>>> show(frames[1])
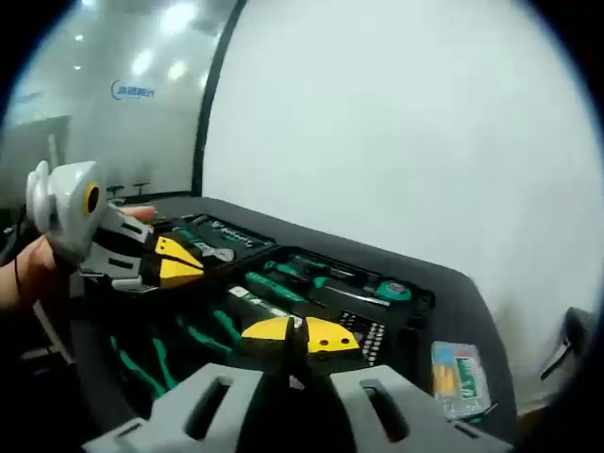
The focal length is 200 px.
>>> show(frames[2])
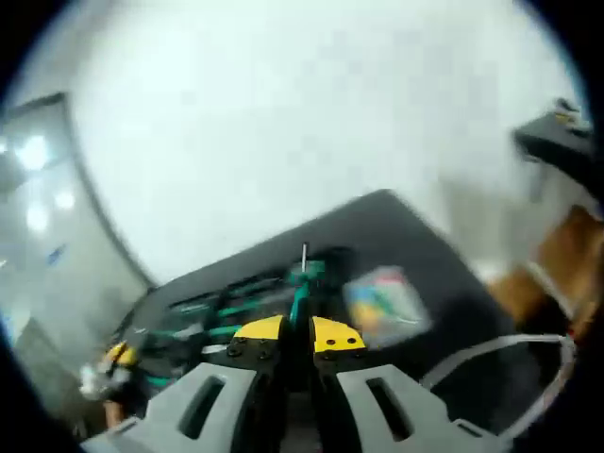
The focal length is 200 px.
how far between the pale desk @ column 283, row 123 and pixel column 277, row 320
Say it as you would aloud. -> Twenty-one inches.
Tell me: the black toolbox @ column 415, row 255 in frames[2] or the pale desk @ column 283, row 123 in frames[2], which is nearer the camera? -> The black toolbox.
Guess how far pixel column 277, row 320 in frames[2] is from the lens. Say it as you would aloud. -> Four inches.
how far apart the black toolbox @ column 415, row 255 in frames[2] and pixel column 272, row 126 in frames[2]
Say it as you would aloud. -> Nineteen inches.
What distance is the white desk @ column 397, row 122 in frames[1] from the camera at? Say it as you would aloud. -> Eighteen inches.
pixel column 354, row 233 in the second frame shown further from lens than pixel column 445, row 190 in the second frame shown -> No.
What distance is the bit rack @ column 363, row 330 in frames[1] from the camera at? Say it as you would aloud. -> Eight inches.
